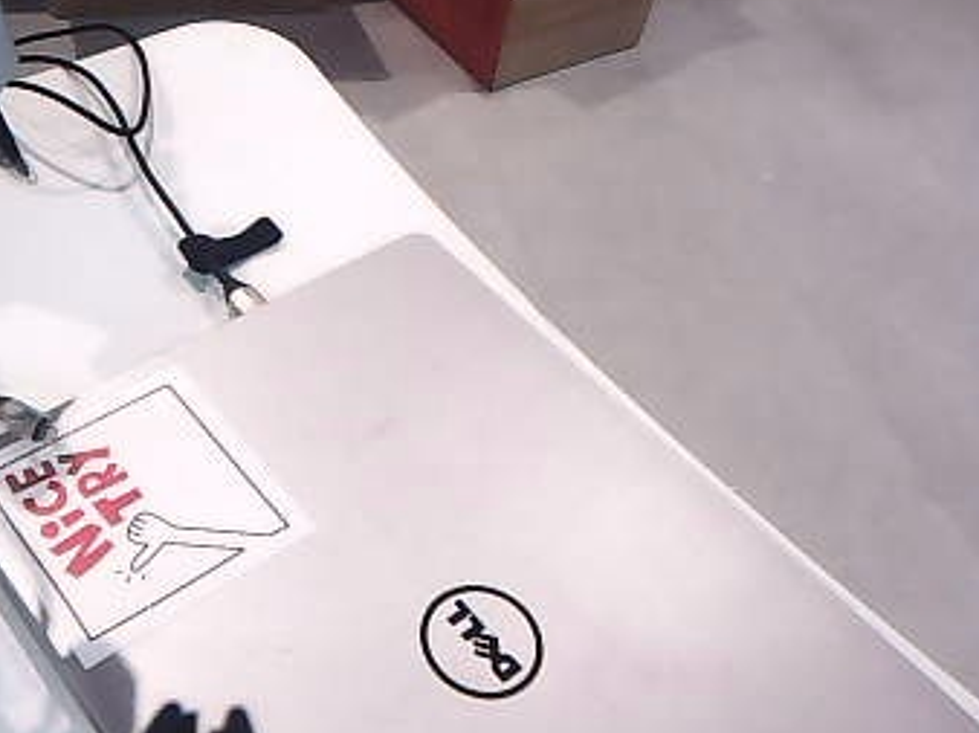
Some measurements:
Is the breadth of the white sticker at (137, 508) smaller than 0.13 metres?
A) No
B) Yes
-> B
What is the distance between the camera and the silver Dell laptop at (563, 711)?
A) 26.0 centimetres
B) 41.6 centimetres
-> B
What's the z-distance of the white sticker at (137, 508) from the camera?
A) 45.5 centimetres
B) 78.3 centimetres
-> A
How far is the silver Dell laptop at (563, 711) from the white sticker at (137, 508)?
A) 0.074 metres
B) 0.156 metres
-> B
